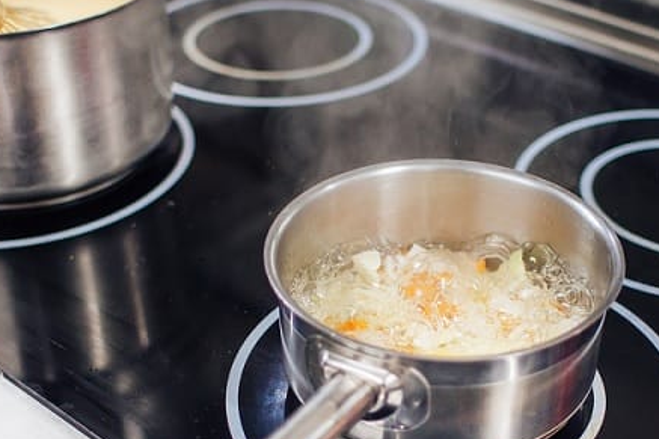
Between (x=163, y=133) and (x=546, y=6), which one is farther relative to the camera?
(x=546, y=6)

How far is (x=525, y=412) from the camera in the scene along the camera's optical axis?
1.63 feet

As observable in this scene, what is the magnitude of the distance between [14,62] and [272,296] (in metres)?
0.22

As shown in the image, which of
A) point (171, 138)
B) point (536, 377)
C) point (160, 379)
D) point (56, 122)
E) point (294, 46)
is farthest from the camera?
point (294, 46)

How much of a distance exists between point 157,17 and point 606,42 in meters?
0.42

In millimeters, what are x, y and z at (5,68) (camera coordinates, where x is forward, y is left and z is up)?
(658, 201, 94)

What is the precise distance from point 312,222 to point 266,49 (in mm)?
411

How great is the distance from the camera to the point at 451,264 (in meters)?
0.61

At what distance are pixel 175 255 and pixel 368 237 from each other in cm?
14

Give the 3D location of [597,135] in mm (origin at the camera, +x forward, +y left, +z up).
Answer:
(835, -205, 64)

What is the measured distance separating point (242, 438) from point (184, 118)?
37 centimetres

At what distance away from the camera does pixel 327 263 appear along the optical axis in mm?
615

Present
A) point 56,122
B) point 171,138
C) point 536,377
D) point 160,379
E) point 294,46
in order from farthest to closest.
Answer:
point 294,46 → point 171,138 → point 56,122 → point 160,379 → point 536,377

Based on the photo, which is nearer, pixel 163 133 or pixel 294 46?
pixel 163 133

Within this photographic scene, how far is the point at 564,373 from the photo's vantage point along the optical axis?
0.50m

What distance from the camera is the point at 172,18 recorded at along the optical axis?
1.03 m

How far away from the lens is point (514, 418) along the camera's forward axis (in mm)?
495

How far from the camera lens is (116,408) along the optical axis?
0.56 metres

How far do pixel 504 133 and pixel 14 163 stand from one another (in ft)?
1.22

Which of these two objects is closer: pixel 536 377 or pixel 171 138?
pixel 536 377

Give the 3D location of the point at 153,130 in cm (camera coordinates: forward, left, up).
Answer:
(76, 13, 6)

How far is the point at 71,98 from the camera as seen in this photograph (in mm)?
689

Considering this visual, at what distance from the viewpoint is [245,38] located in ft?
3.26
